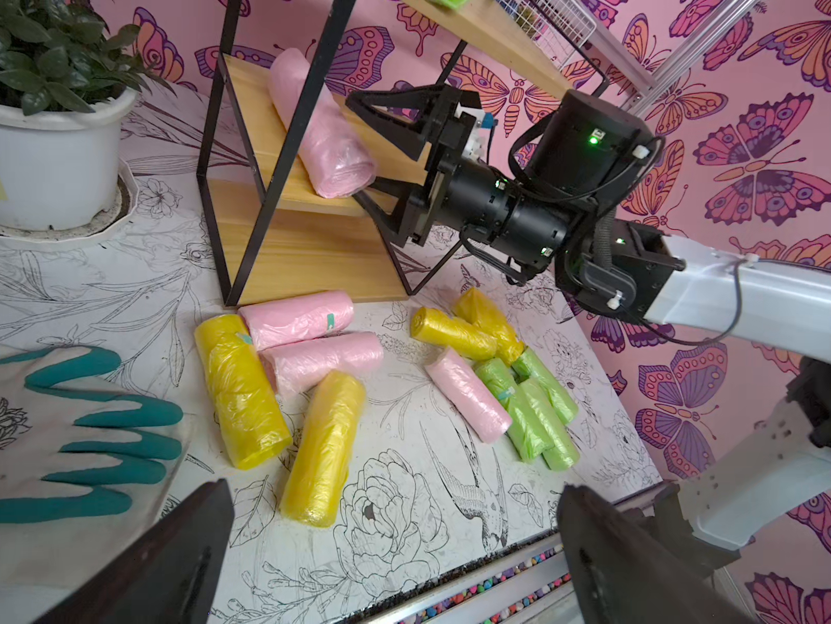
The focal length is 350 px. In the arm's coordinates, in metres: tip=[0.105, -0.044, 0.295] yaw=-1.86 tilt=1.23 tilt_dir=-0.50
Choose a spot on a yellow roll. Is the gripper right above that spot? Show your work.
Yellow roll: pixel (311, 497)
Spot straight below the gripper: (213, 584)
Error right in the picture ≈ 0.057 m
Error up in the picture ≈ 0.060 m
Picture right, in the arm's axes = (cos(yaw), sin(yaw)) = (cos(-1.86), sin(-1.86)) = (-0.285, -0.958)
Picture up, in the arm's axes = (-sin(yaw), cos(yaw)) = (0.958, -0.285)
Move = error right × picture right + error up × picture up = 0.057 × (-0.285, -0.958) + 0.060 × (0.958, -0.285) = (0.041, -0.072) m
Target = tip + move = (0.105, -0.044) + (0.041, -0.072) = (0.146, -0.116) m
Length of the move = √(0.041² + (-0.072)²) = 0.083 m
Lined up (within 0.02 m)? 0.083 ≥ 0.02, so no
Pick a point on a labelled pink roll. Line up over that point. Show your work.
Labelled pink roll: pixel (301, 362)
Spot straight below the gripper: (213, 584)
Error right in the picture ≈ 0.023 m
Error up in the picture ≈ 0.177 m
Picture right, in the arm's axes = (cos(yaw), sin(yaw)) = (cos(-1.86), sin(-1.86)) = (-0.285, -0.958)
Picture up, in the arm's axes = (-sin(yaw), cos(yaw)) = (0.958, -0.285)
Move = error right × picture right + error up × picture up = 0.023 × (-0.285, -0.958) + 0.177 × (0.958, -0.285) = (0.163, -0.072) m
Target = tip + move = (0.105, -0.044) + (0.163, -0.072) = (0.268, -0.116) m
Length of the move = √(0.163² + (-0.072)²) = 0.178 m
Lined up before moving (within 0.02 m)? 0.178 ≥ 0.02, so no
